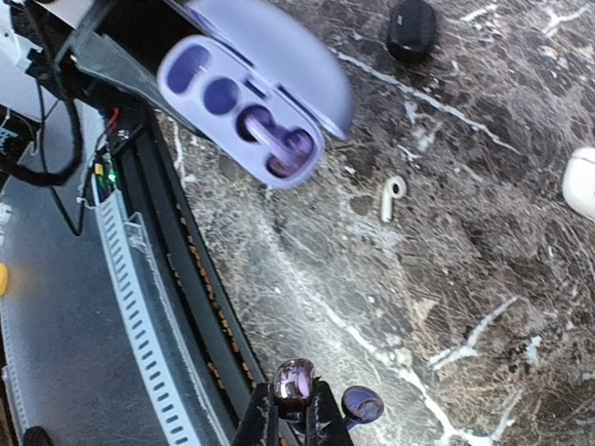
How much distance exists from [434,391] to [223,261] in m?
0.19

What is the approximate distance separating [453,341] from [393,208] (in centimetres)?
9.9

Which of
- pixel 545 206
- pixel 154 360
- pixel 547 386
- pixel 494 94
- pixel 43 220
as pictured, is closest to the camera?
pixel 547 386

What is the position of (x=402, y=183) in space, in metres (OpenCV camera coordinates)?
(0.071, -0.027, 0.229)

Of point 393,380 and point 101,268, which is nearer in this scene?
point 393,380

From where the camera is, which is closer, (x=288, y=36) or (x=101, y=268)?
(x=288, y=36)

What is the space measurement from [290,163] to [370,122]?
0.17m

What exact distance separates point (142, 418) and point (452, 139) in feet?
1.20

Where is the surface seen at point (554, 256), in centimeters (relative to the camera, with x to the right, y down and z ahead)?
(16.4, 2.2, 18.3)

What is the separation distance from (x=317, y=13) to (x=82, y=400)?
0.50 meters

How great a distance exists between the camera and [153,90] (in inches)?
4.82

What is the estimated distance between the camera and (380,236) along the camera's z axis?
23.7 cm

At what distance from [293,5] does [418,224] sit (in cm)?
26.9

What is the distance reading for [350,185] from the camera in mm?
256

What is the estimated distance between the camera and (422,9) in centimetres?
24.0

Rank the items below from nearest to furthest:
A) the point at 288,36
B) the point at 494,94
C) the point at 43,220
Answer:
the point at 288,36 < the point at 494,94 < the point at 43,220

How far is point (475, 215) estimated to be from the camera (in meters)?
0.21

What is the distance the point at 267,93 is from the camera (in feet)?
0.35

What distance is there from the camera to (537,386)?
0.17m

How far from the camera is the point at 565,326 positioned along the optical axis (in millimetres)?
170

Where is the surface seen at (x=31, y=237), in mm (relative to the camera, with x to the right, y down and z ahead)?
(-434, 25, 460)

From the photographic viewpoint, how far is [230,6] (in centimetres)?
8.4

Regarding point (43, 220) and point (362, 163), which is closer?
point (362, 163)
